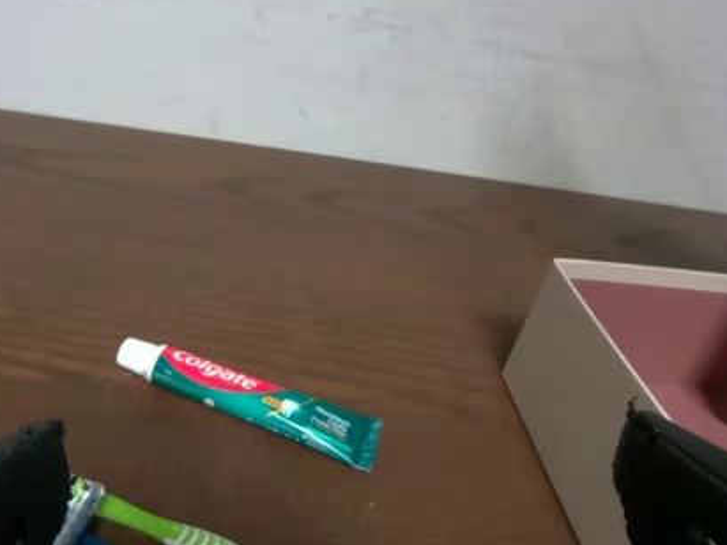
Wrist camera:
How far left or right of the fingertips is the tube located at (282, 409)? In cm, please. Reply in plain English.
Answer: For the fingers to line up with the tube located at (282, 409), the hand should shift 2.5 centimeters to the left.
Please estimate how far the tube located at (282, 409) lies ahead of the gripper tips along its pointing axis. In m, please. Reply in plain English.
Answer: Along the gripper's pointing direction, the tube located at (282, 409) lies ahead of the fingertips by 0.158 meters.
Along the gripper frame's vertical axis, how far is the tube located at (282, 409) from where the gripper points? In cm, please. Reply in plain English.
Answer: The up/down offset of the tube located at (282, 409) from the tool axis, in the gripper frame, is 13.7 centimeters down.
